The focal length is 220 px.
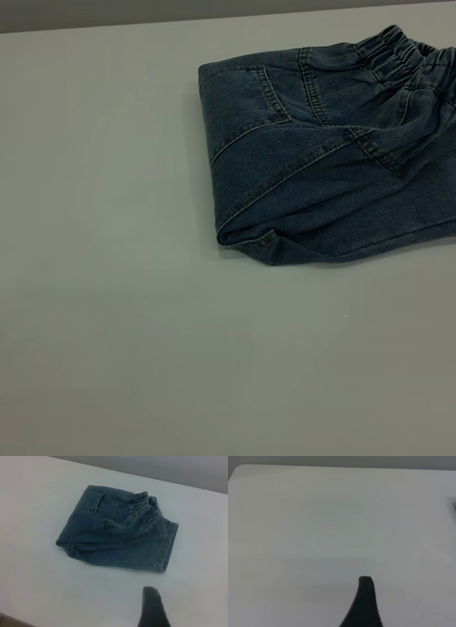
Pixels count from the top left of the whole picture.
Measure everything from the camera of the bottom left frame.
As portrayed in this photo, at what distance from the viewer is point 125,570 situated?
520mm

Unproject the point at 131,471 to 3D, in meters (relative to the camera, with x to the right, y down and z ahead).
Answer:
(0.074, -0.273, 0.829)

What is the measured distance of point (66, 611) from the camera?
1.495ft

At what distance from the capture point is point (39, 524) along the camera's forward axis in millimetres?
617

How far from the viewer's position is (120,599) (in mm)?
473

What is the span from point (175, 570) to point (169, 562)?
0.079 feet

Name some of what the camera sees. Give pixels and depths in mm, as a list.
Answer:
- pants (117,538): 530 mm

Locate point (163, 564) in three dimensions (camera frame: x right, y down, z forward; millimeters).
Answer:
(124, 51, 519)

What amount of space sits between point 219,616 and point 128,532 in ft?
0.861

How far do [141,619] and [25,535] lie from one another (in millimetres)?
372

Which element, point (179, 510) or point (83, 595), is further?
point (179, 510)

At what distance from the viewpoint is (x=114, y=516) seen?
56.5cm

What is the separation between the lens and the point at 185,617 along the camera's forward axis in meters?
0.449

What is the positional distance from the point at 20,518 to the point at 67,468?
28.8 centimetres

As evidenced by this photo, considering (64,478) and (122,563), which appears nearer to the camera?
(122,563)

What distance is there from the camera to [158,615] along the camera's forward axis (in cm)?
9.5

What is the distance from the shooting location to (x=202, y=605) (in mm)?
466
